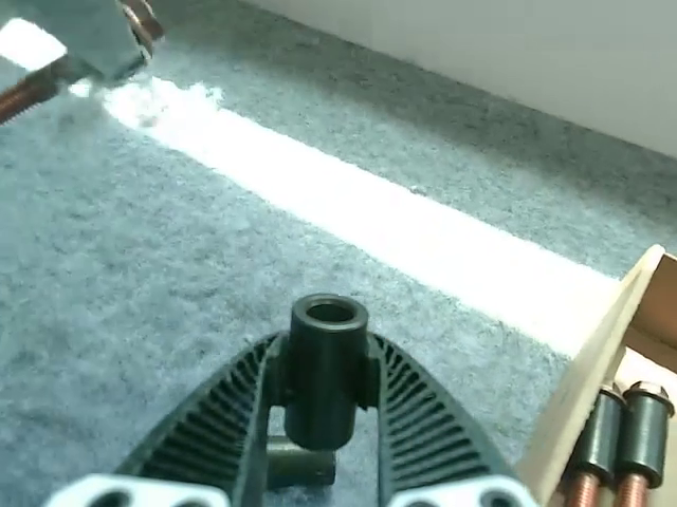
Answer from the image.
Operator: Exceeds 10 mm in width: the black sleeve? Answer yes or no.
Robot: Yes
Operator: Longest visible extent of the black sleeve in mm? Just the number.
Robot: 39
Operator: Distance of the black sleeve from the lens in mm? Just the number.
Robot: 112
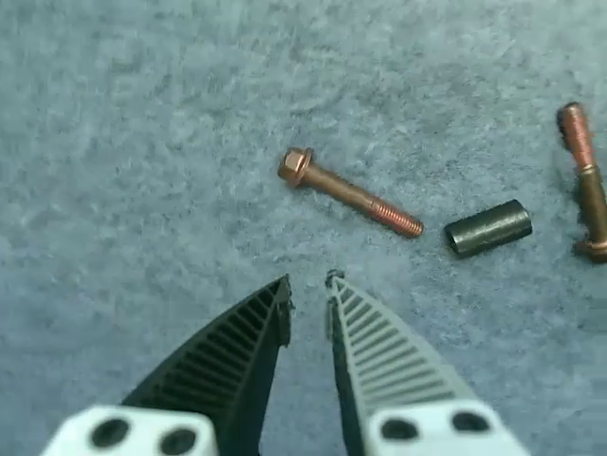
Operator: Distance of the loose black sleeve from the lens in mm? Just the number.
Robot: 199
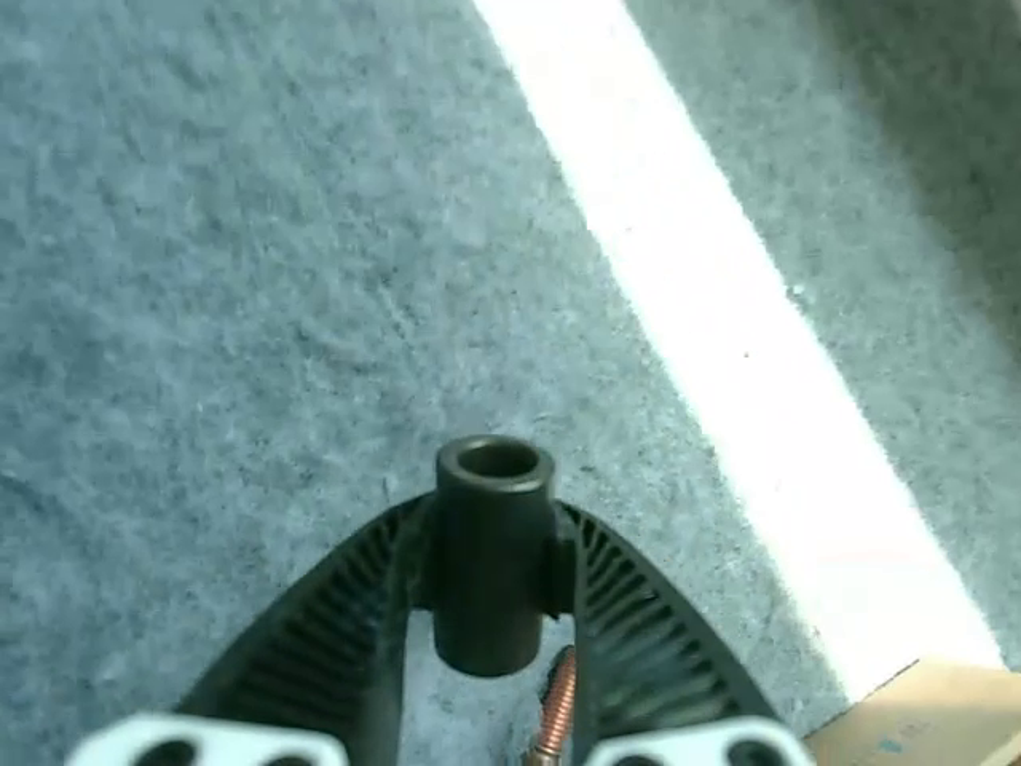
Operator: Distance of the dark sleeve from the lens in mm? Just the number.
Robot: 117
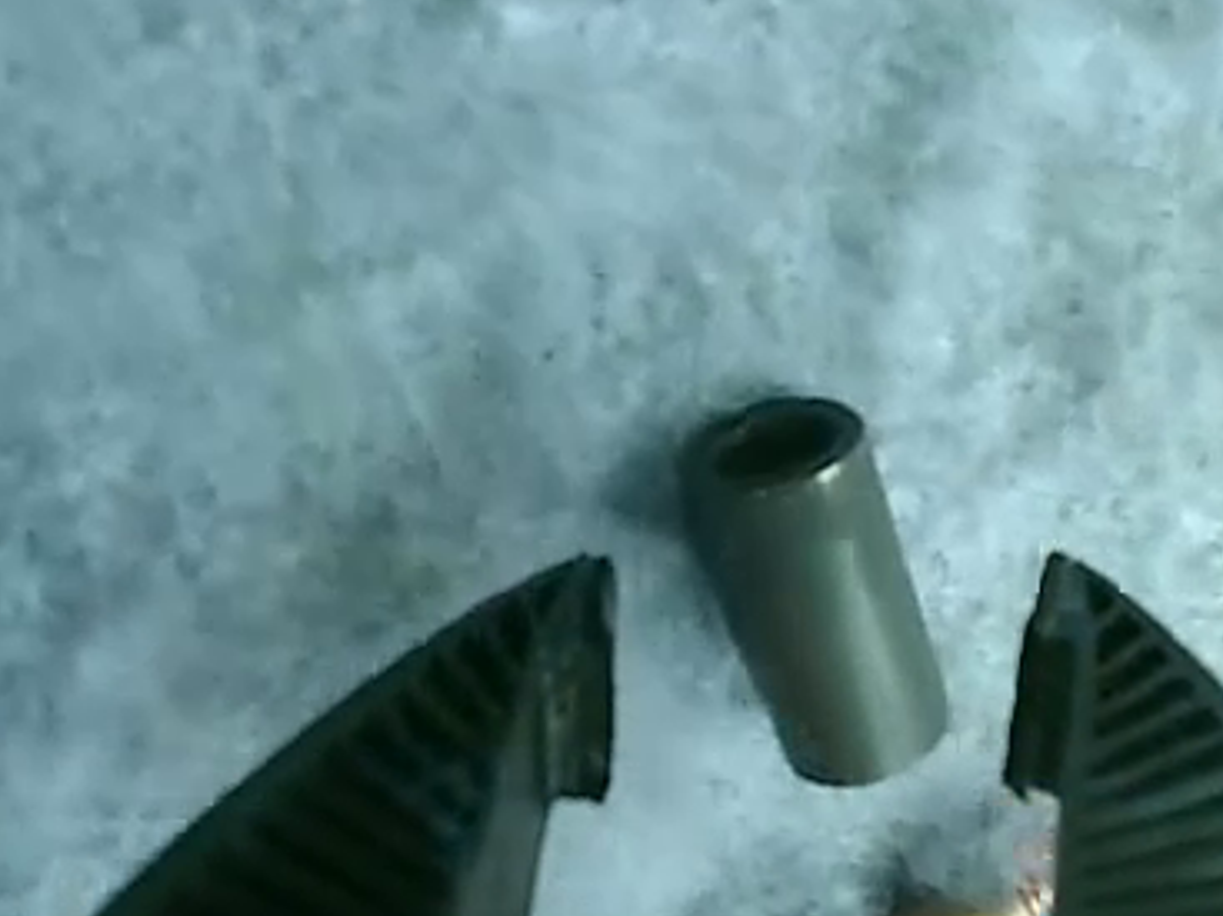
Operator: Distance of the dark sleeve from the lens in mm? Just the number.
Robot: 138
